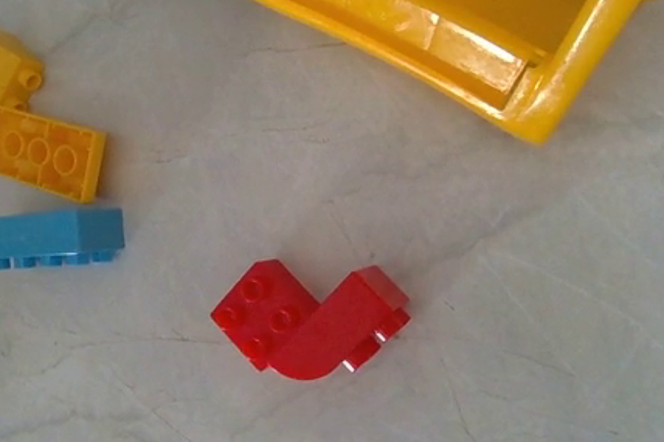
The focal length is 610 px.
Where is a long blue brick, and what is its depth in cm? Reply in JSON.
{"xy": [48, 238], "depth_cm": 26.3}
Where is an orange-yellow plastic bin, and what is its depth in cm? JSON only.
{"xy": [390, 25], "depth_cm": 18.7}
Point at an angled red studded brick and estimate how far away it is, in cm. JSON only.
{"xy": [309, 320], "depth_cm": 21.5}
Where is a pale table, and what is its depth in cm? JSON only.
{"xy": [576, 374], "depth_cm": 21.0}
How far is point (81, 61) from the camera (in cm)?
28.5
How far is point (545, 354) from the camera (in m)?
0.213
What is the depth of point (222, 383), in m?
0.270
